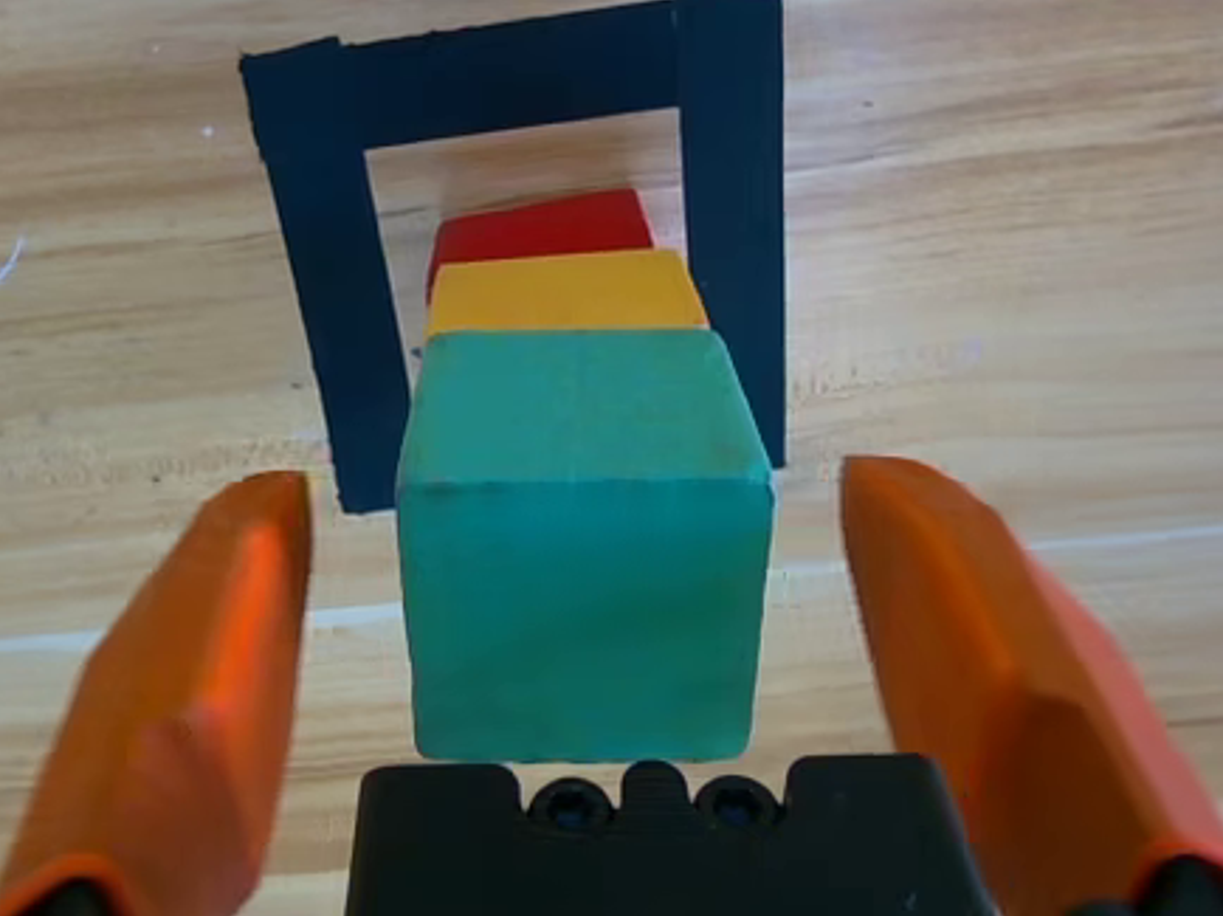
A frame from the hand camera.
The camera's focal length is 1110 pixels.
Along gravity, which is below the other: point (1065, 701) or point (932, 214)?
point (932, 214)
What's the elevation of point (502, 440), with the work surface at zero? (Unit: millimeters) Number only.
112
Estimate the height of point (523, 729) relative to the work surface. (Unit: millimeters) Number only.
122
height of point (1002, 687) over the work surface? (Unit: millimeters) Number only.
141
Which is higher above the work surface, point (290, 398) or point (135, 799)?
point (135, 799)
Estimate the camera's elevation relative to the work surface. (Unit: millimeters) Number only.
220
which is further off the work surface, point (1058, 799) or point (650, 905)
point (650, 905)
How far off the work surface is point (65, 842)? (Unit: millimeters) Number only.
161
